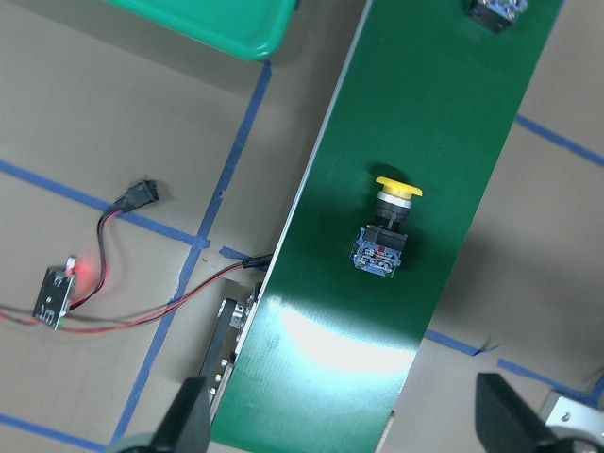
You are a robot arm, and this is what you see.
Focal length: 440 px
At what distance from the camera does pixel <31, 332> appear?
Approximately 0.426 m
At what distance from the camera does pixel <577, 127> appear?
Approximately 0.463 m
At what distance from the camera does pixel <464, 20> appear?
Approximately 0.362 m
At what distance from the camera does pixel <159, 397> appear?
Approximately 0.451 m
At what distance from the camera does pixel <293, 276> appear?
Approximately 0.373 m
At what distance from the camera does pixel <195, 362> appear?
Approximately 0.450 m
